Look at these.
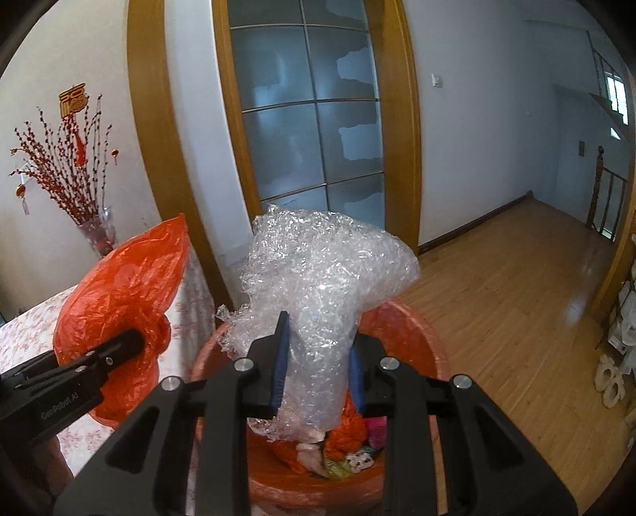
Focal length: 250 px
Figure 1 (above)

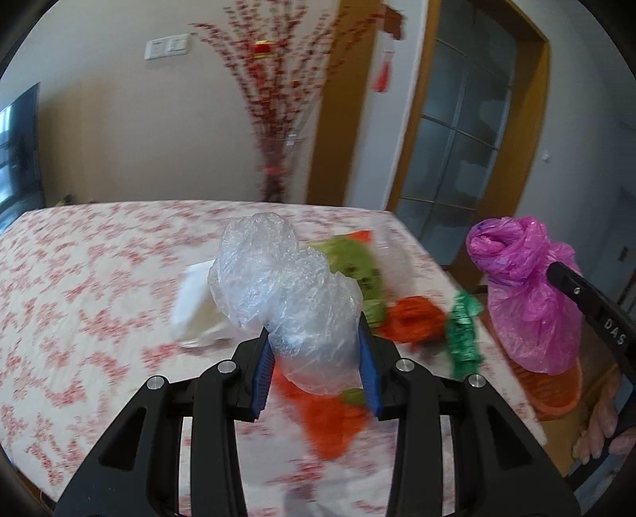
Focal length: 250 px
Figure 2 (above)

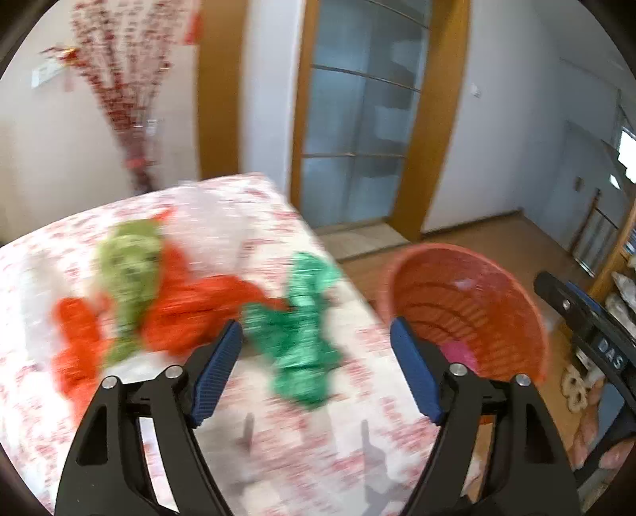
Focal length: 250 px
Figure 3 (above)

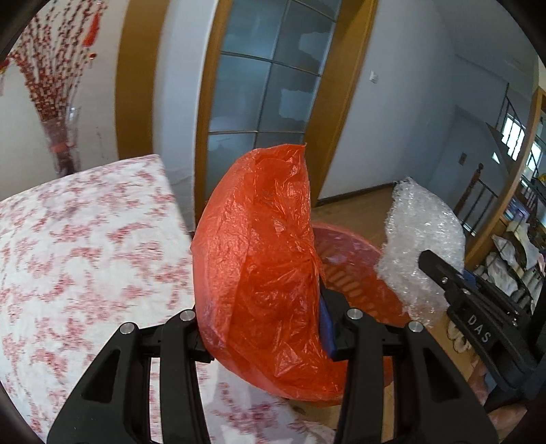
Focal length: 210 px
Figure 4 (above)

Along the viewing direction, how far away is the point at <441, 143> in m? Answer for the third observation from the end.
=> about 1.22 metres
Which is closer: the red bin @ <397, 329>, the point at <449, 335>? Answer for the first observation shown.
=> the red bin @ <397, 329>
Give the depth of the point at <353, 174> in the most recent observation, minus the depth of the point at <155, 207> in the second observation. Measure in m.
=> 1.46 metres
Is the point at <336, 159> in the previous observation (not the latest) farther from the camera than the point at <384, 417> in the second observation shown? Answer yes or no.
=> yes
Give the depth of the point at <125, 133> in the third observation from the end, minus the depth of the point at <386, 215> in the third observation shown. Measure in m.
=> -1.24 metres
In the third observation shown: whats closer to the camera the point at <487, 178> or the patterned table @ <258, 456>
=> the patterned table @ <258, 456>
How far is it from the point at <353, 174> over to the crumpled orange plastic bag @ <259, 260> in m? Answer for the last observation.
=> about 2.03 metres
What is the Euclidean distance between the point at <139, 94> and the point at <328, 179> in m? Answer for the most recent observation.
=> about 1.49 metres
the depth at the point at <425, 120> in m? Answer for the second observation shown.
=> about 1.12 metres
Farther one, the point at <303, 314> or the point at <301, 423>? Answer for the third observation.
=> the point at <303, 314>
